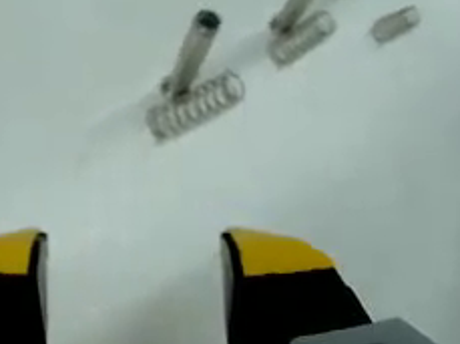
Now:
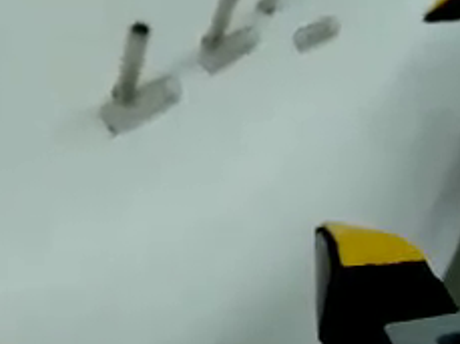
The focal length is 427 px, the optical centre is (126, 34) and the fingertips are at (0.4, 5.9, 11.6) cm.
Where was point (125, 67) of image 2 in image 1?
[182, 62]
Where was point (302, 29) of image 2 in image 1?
[383, 19]
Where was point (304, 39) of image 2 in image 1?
[383, 31]
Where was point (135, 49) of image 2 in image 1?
[199, 44]
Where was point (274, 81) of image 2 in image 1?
[346, 80]
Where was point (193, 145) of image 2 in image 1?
[254, 161]
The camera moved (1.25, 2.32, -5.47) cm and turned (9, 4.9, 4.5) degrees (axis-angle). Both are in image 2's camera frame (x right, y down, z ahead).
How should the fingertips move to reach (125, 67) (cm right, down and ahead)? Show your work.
Same point in image 1: (182, 62)
Lens distortion: small
Corrected for the turn = (182, 62) rotated by (-9, -4.9, -4.5) degrees = (151, 127)
Shift in y = 127 - 67 = 60 px
Pixels from centre = 127 - 34 = 93 px
Depth = (focal length · move down - pixels from centre · move ahead) / shift = (427 · 2.32 - 93 · (-5.47)) / 60 = (990.64 - (-508.71)) / 60 = 1499.35 / 60 = 25.0 cm
Right of the camera = (x - centre x) · depth / focal length = (125 - 126) · 25.0 / 427 = -0.1 cm
Down from the camera = (y - centre y) · depth / focal length = (67 - 34) · 25.0 / 427 = 1.9 cm
From the fingertips = (right, down, depth) - fingertips = (-0.1, 1.9, 25.0) - (0.4, 5.9, 11.6) = (-0.5, -4.0, 13.4) cm
Between the fingers? no
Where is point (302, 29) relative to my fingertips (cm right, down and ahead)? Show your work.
Same point in image 1: (383, 19)
Lens distortion: too large to triangulate
Estimated depth ≈ 33.1 cm
Right of the camera ≈ 14.5 cm
Down from the camera ≈ -0.4 cm
From the fingertips = (right, down, depth) - fingertips = (14.5, -0.4, 33.1) - (0.4, 5.9, 11.6) = (14.1, -6.3, 21.5) cm
Between the fingers? no
